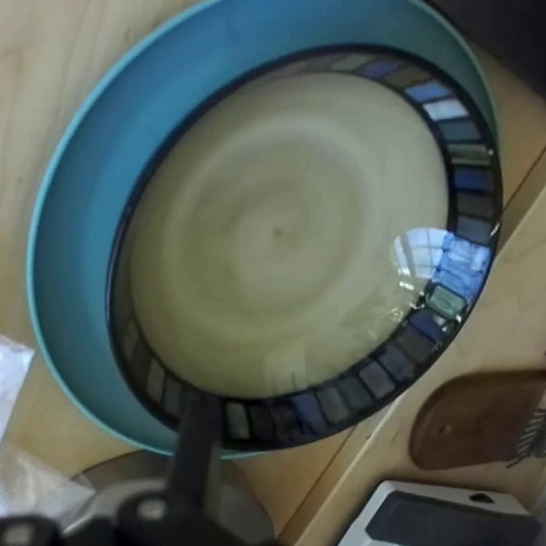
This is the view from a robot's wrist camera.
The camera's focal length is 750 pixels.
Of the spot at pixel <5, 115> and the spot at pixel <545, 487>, the spot at pixel <5, 115> is lower.
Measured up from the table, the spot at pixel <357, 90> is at 1.6 cm.
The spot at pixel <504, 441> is 1.6 cm above the table.
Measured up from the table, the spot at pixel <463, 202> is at 3.8 cm.
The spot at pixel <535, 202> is 0.0 cm above the table.
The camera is 31.4 cm above the table.
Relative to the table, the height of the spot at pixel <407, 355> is 4.4 cm.
